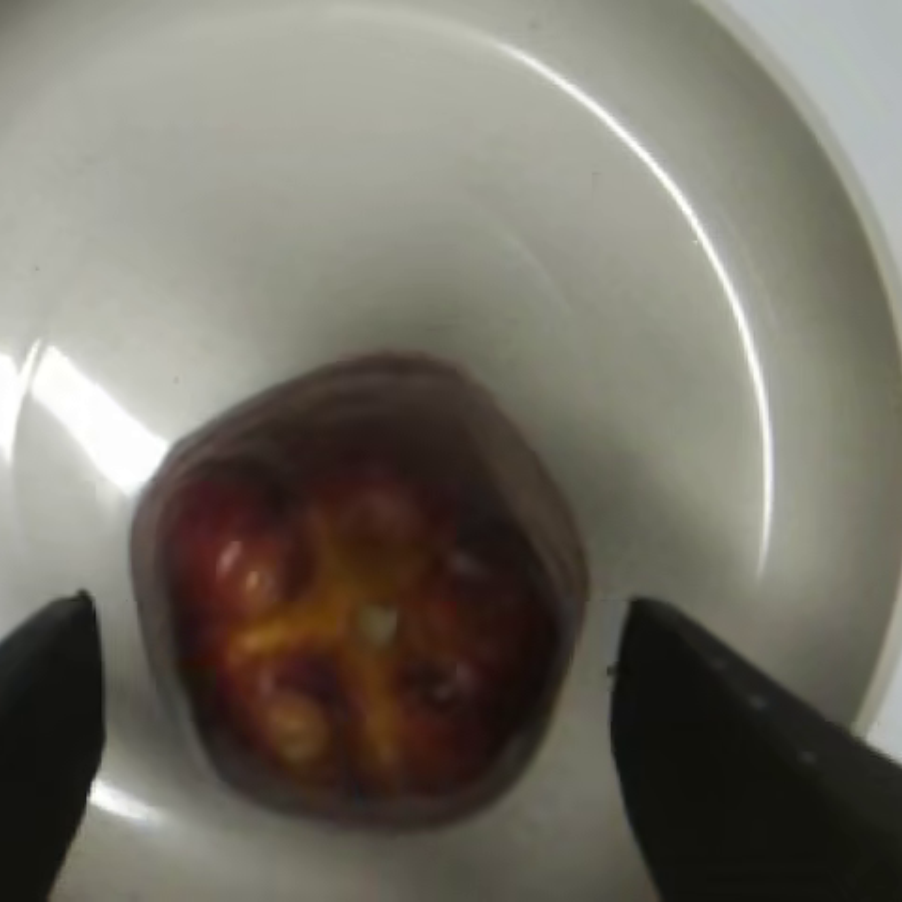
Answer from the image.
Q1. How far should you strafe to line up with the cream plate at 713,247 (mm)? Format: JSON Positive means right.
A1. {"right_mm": 73}

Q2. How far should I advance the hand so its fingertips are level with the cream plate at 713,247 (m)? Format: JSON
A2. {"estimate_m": 0.089}

